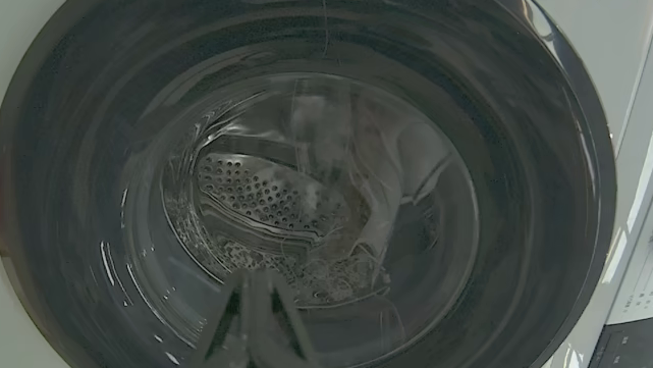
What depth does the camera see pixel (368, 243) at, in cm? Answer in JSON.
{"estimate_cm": 45.7}
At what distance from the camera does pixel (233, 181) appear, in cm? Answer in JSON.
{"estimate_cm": 43.7}
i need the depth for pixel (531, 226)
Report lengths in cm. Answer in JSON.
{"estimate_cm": 38.2}
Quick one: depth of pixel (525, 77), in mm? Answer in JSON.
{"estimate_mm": 350}
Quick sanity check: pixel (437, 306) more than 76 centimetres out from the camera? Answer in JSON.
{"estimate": false}
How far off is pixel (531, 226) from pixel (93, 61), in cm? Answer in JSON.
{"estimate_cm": 33.0}
